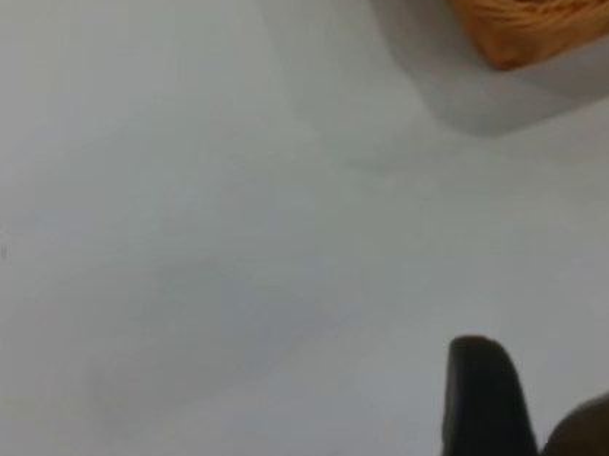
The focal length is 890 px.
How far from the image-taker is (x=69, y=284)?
0.411m

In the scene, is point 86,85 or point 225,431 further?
point 86,85

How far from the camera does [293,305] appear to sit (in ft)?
1.339

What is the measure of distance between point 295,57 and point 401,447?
8.56 inches

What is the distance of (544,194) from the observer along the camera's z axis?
0.440m

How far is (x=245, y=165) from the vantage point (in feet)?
1.462

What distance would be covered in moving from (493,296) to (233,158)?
14.4 centimetres

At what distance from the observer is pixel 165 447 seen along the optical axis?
37.6 cm

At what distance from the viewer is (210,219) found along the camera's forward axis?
430 mm

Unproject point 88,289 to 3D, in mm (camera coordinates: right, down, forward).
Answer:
(-98, 28, 410)

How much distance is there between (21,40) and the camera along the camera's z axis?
47.3 centimetres

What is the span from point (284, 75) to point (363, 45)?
0.048 m

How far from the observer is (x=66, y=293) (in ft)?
1.343

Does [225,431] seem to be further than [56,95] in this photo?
No

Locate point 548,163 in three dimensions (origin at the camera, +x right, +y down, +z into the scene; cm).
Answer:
(12.3, -3.3, 44.9)

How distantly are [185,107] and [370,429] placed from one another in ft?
0.628

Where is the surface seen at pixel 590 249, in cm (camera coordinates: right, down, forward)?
(13.6, 1.0, 42.4)

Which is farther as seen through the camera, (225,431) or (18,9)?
(18,9)

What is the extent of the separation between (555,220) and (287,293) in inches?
5.34

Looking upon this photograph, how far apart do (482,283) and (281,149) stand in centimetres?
12.1

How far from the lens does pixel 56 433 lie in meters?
0.379
